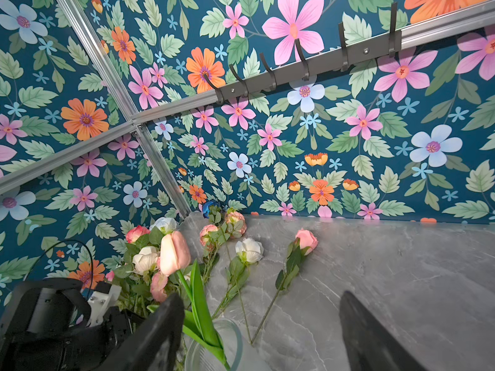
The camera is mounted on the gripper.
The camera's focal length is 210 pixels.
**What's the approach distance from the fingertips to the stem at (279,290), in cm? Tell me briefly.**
26 centimeters.

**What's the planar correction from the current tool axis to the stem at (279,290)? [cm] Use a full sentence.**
The gripper should go 5 centimeters to the right and 33 centimeters down.

